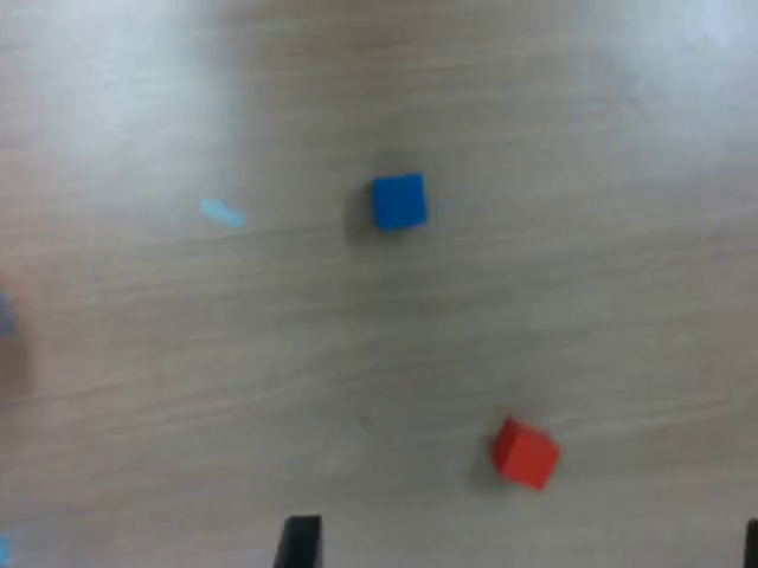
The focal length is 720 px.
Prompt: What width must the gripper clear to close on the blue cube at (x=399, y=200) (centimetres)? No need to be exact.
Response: 3 centimetres.

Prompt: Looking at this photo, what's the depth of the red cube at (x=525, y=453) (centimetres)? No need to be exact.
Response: 39 centimetres.

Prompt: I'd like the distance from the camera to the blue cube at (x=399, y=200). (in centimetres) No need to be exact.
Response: 37 centimetres.

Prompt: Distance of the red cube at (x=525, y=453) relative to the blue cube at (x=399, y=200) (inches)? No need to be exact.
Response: 6 inches.

